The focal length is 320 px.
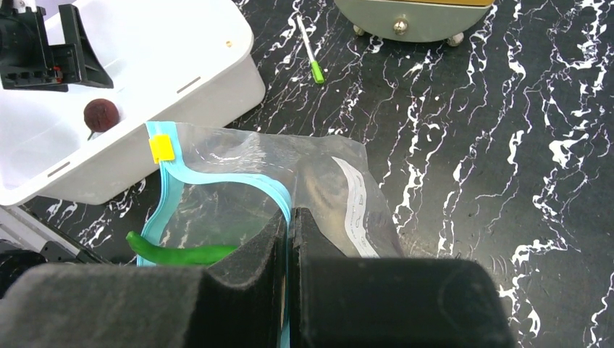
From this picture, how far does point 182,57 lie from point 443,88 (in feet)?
1.62

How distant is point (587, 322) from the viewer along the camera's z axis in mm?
342

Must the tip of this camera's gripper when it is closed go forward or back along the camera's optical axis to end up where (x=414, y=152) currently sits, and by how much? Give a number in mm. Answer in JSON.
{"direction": "forward", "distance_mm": 303}

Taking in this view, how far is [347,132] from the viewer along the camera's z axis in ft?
1.60

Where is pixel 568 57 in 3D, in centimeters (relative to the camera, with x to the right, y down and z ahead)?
(37.3, -17.1, 44.4)

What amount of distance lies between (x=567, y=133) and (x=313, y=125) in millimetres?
349

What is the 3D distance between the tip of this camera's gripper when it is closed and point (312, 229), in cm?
3.5

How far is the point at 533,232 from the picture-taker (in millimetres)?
382

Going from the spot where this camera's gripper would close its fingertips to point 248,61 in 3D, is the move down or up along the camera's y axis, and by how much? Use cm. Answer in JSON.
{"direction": "up", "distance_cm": 18.3}

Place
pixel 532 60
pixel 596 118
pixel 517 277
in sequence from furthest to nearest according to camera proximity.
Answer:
pixel 532 60, pixel 596 118, pixel 517 277

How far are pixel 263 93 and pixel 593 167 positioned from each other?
47.3cm

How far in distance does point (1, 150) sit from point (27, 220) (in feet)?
0.63

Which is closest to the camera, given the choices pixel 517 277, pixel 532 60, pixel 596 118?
pixel 517 277

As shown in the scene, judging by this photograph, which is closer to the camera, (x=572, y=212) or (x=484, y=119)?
(x=572, y=212)

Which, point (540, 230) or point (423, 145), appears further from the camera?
point (423, 145)

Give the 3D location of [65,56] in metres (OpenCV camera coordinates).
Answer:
(-0.319, -0.159, 0.409)

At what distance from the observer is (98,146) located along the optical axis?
15.93 inches

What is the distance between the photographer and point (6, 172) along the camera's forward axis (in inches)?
17.69

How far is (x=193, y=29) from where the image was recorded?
2.128 feet

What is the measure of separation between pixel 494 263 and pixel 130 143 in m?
0.51

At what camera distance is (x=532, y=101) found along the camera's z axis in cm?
43.5

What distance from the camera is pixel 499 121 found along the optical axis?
0.44 metres

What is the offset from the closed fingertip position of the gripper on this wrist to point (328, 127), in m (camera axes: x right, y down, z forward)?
(0.041, -0.095, 0.350)

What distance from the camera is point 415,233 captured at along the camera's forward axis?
416mm

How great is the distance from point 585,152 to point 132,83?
769mm

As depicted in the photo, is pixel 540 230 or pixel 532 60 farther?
pixel 532 60

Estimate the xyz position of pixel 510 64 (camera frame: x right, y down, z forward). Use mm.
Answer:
(301, -167, 462)
